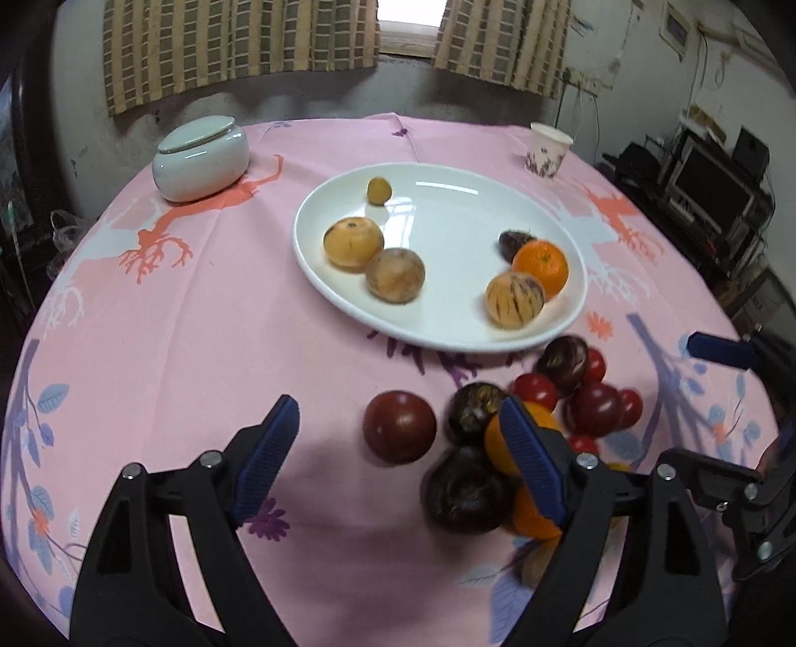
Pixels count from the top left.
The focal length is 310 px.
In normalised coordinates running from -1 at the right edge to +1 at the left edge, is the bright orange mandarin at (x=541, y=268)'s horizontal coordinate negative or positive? negative
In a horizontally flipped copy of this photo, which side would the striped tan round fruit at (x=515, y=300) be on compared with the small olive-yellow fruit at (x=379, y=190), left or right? left
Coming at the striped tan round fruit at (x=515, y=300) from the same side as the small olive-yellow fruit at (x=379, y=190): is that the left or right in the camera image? left
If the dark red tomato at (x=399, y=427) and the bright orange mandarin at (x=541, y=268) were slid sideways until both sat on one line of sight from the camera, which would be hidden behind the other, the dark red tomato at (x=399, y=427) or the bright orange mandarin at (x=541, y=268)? the bright orange mandarin
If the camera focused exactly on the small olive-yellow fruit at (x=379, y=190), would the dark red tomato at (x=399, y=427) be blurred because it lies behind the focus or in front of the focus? in front of the focus
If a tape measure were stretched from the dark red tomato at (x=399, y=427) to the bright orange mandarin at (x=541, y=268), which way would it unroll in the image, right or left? right
